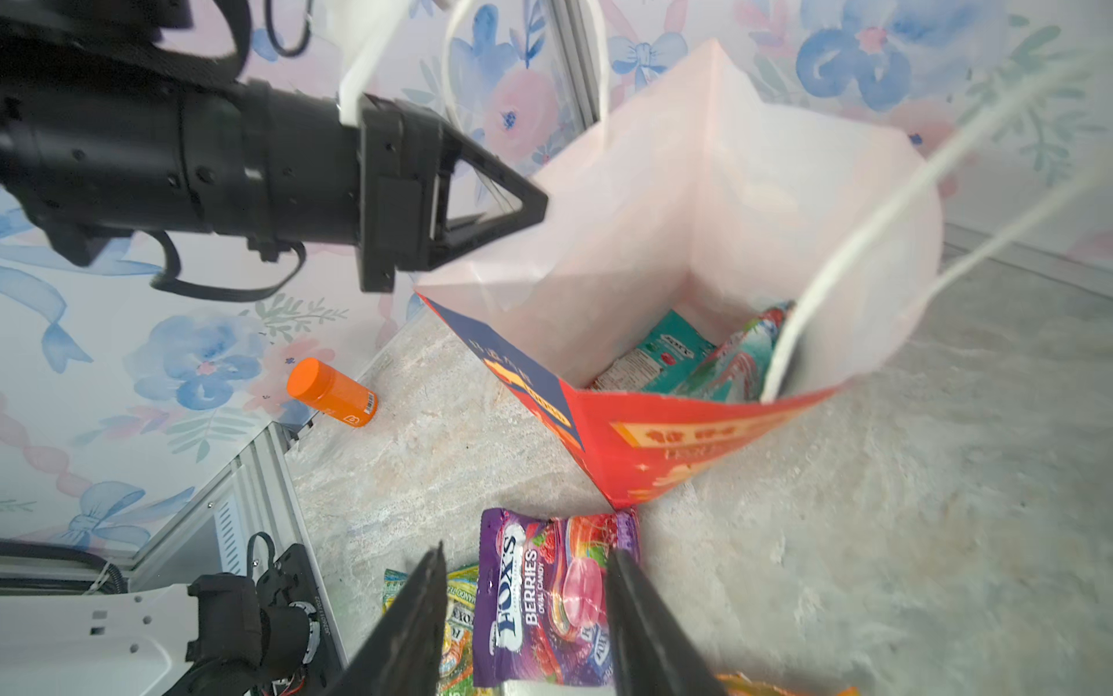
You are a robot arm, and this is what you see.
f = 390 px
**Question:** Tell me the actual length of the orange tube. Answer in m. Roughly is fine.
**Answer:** The physical length of the orange tube comes to roughly 0.11 meters.

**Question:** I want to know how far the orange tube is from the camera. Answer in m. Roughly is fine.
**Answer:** The estimated depth of the orange tube from the camera is 0.48 meters.

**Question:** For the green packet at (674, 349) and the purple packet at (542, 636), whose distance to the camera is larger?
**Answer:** Comparing the purple packet at (542, 636) and the green packet at (674, 349), the more distant object is the green packet.

